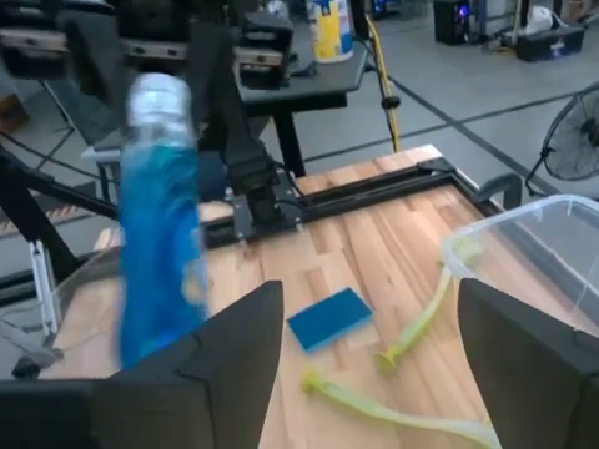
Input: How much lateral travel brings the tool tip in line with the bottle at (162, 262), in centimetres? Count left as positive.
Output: 9.3
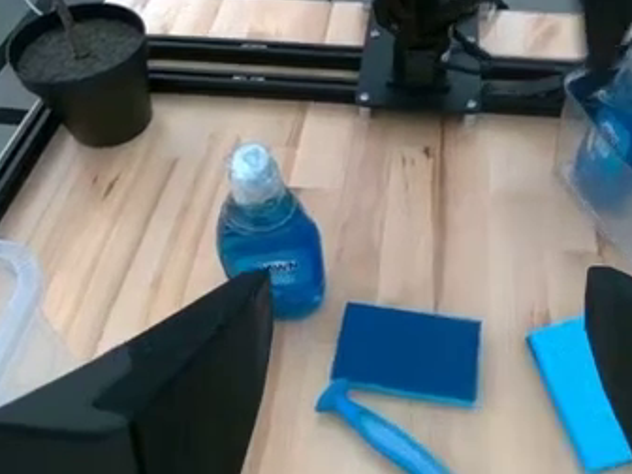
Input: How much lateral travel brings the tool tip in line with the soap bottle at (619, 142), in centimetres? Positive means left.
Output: -18.4
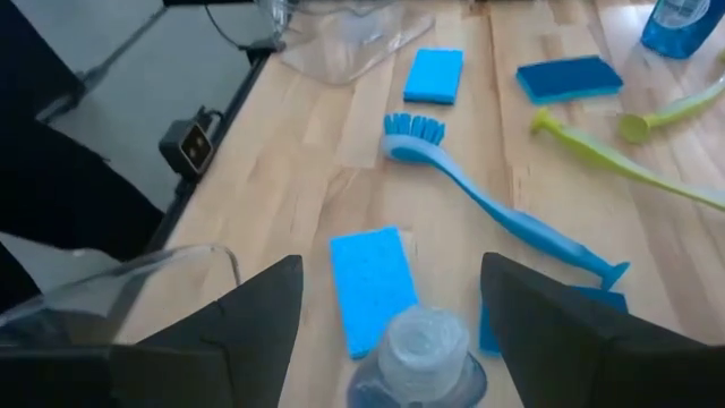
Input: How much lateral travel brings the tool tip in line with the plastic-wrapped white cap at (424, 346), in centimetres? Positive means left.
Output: -1.1
